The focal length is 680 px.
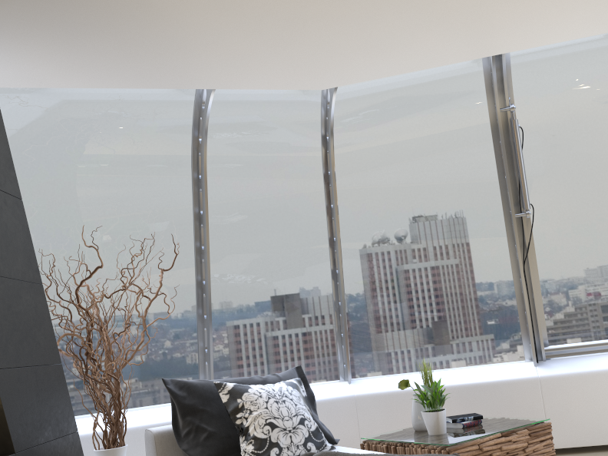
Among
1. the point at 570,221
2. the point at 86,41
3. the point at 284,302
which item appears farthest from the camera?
the point at 284,302

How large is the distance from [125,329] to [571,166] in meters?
3.81

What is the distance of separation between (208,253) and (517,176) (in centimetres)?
262

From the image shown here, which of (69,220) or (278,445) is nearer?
(278,445)

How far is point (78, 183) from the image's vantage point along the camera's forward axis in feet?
18.1

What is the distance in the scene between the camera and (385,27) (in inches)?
159

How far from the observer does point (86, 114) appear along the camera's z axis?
534 centimetres

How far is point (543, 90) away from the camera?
5.57 m

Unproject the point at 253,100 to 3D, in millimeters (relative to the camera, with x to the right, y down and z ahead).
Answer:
(-413, -1048, 5643)

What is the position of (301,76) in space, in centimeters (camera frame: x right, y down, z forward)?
(-2, -103, 465)

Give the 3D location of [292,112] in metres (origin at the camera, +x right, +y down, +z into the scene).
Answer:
(-0.10, -0.99, 5.83)

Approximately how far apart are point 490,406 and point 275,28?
3.52 metres

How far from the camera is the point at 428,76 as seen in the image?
5.57 metres

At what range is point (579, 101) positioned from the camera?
5.56 m

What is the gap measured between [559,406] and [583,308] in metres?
0.93

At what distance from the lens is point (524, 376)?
5.52 meters

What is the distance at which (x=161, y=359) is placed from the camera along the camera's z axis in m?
5.87

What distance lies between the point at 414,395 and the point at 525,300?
1.49m

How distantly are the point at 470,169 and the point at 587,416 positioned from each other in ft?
7.33

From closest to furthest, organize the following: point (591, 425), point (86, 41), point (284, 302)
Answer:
point (86, 41) < point (591, 425) < point (284, 302)

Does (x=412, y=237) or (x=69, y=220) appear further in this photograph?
(x=412, y=237)

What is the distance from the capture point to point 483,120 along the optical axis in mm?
5761

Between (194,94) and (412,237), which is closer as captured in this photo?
(194,94)
